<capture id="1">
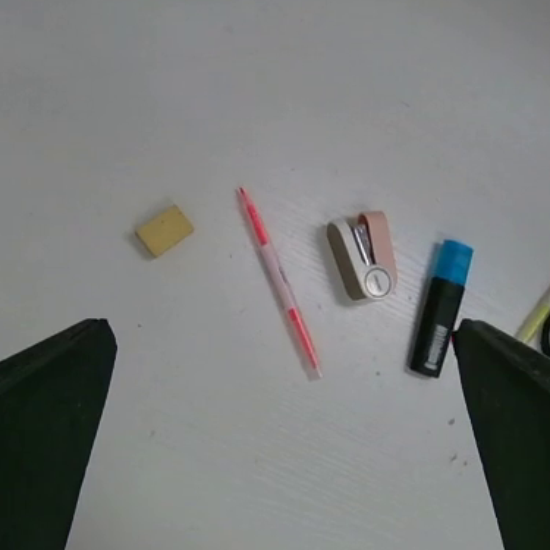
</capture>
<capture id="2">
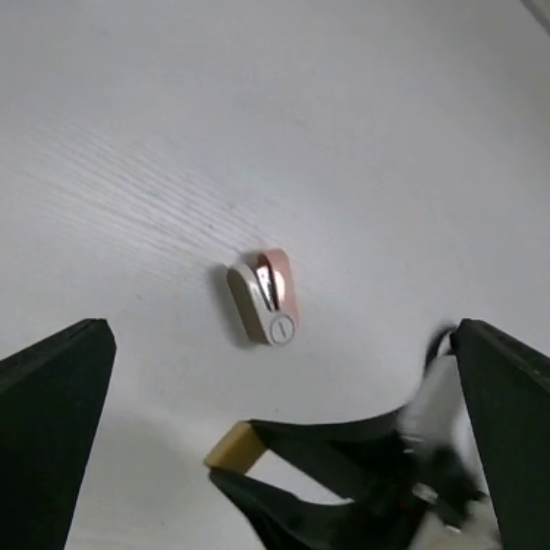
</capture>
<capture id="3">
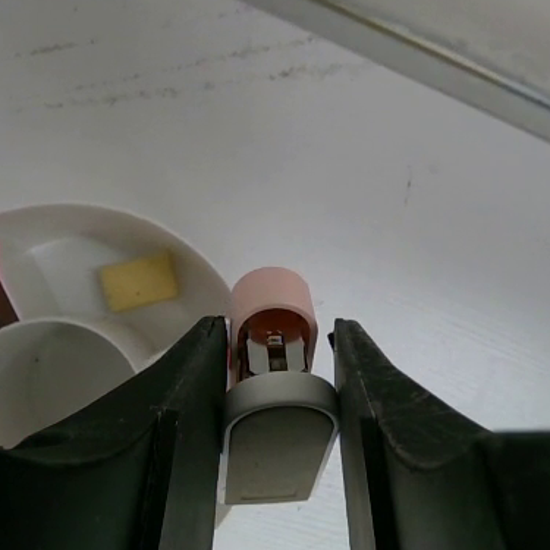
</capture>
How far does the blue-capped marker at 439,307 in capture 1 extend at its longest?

I make the blue-capped marker at 439,307 in capture 1 about 10.5 centimeters.

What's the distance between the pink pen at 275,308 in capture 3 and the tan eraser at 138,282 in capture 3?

That's roughly 14.7 centimeters.

